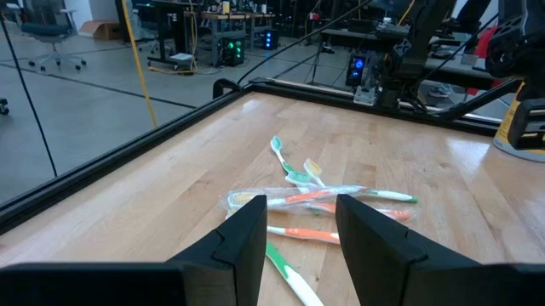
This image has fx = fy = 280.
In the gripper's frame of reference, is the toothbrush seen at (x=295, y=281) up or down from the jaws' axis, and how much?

down: 0.133 m

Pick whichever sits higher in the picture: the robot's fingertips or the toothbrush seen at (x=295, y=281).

the robot's fingertips

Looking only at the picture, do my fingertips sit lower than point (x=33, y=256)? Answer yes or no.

no

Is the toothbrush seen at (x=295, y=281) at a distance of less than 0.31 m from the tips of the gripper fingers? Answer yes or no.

yes

